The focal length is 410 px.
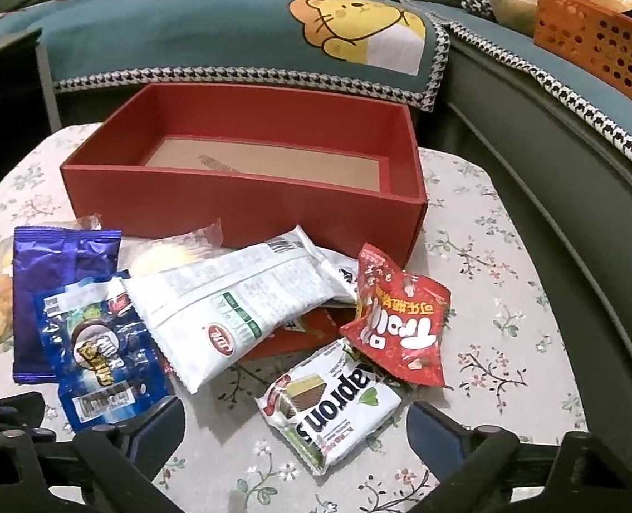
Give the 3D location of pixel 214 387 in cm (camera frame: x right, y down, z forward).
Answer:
(-6.2, 7.9, 24.0)

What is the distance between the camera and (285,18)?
0.594 m

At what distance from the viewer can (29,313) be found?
0.715 feet

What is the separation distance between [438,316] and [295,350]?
0.316ft

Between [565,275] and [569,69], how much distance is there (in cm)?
30.7

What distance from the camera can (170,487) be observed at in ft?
0.621

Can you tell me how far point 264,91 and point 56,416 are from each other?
14.11 inches

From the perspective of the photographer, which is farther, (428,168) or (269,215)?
(428,168)

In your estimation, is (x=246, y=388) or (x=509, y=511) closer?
(x=509, y=511)

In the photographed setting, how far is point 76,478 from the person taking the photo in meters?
0.067

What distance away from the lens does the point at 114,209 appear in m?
0.309

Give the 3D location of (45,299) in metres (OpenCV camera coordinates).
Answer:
(-0.168, 0.022, 0.218)

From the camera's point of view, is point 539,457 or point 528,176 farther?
point 528,176

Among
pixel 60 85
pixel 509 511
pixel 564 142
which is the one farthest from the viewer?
pixel 60 85

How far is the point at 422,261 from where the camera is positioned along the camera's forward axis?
33.8 centimetres

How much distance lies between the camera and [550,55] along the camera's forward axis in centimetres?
51.6

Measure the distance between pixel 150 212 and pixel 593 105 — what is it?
460 mm

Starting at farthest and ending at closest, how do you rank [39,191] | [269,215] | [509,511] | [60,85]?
[60,85], [39,191], [269,215], [509,511]

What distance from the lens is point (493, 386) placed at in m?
0.255

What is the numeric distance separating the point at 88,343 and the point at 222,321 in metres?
0.086

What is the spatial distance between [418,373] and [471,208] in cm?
23.0

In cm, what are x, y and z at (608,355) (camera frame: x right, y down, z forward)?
(29.6, 8.8, 33.3)

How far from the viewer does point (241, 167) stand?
0.414 meters
